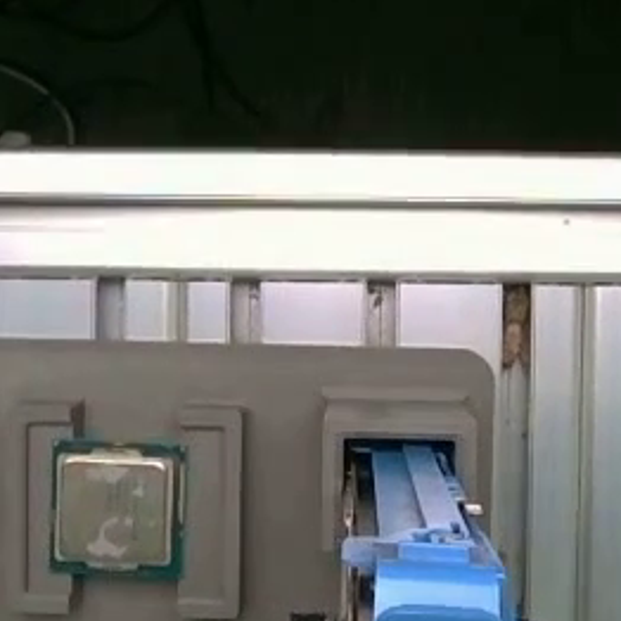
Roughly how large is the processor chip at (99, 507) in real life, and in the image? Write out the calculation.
Real span ≈ 3.5 cm
Edges: (52, 506), (180, 511)
Span in the image = √((180 − 52)² + (511 − 506)²) = 128 px
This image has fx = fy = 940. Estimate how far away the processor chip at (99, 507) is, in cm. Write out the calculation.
Depth = focal length × real span / span in the image = 940 × 3.5 / 128 = 25.7 cm
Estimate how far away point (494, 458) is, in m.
0.28
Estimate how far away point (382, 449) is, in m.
0.22
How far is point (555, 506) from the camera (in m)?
0.28
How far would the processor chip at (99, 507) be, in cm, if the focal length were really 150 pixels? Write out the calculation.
Depth = focal length × real span / span in the image = 150 × 3.5 / 128 = 4.1 cm
